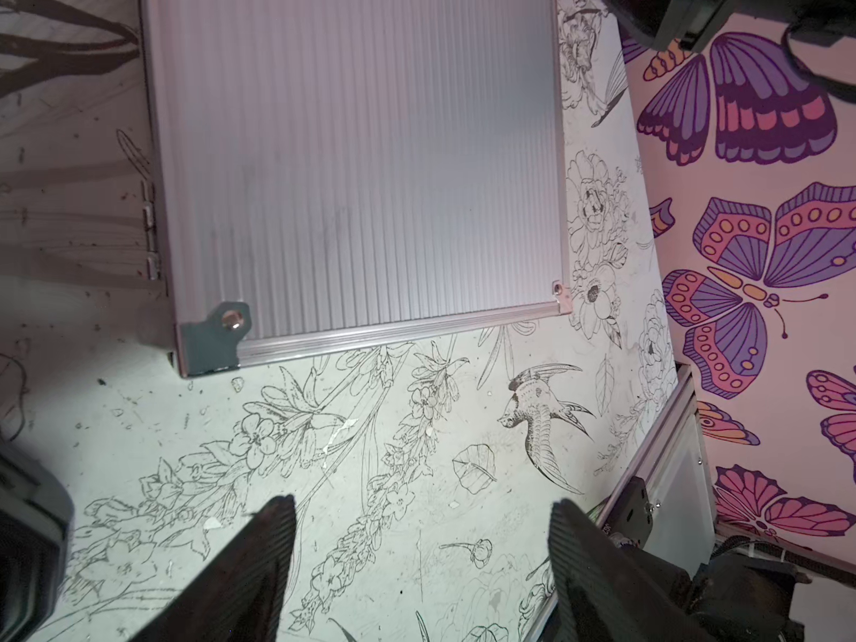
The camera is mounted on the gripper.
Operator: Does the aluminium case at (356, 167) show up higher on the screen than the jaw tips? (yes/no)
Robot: Yes
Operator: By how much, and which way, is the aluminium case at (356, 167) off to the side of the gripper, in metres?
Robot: Left by 0.026 meters
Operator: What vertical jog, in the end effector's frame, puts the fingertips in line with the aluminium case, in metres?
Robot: Up by 0.073 meters
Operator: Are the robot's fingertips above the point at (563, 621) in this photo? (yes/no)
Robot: Yes
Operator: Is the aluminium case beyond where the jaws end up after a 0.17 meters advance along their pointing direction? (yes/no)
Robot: No
